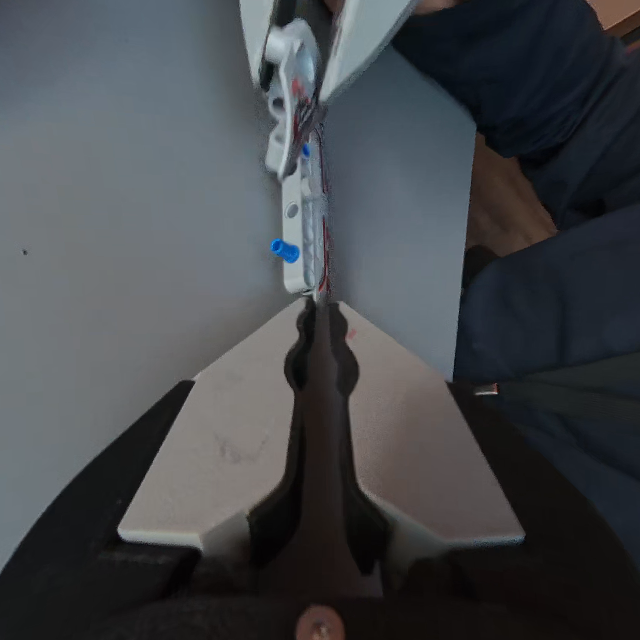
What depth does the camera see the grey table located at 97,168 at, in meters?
0.121 meters or so.
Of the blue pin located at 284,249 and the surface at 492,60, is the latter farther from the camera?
Yes.
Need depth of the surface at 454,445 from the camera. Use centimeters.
Roughly 7.8 centimeters from the viewpoint.
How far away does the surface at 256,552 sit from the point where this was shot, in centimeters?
7.0 centimeters, roughly.
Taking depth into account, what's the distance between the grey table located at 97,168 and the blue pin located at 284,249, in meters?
0.057 meters
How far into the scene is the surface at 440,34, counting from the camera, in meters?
Its depth is about 0.249 meters.
